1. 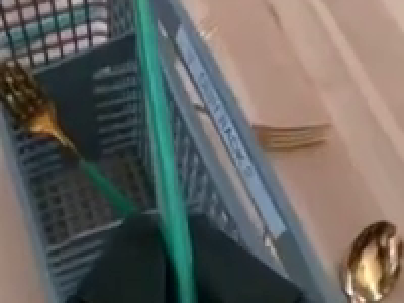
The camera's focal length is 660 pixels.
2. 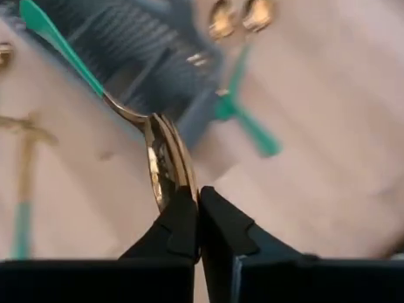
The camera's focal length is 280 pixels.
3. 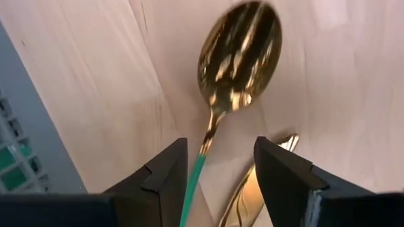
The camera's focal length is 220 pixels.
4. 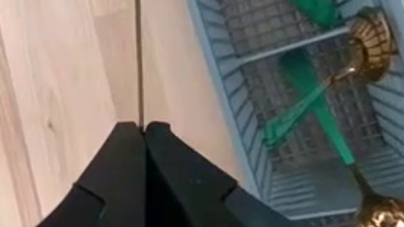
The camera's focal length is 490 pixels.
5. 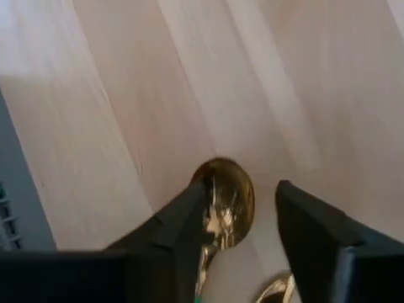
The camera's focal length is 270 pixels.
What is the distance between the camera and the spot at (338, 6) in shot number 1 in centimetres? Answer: 57.5 cm.
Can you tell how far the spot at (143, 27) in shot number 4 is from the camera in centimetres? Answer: 41.9 cm.
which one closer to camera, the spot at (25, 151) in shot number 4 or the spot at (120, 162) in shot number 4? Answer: The spot at (120, 162) in shot number 4.
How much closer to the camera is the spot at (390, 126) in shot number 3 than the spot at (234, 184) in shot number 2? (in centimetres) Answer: 25.8 cm.
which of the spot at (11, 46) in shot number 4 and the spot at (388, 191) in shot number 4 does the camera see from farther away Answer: The spot at (11, 46) in shot number 4.
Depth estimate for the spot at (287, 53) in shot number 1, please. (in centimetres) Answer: 54.7 cm.
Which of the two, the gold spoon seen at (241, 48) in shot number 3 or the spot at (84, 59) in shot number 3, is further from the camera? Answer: The spot at (84, 59) in shot number 3.
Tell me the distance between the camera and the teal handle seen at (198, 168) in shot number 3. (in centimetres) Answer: 13.1 cm.
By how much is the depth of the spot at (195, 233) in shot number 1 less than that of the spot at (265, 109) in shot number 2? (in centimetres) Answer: 29.6 cm.
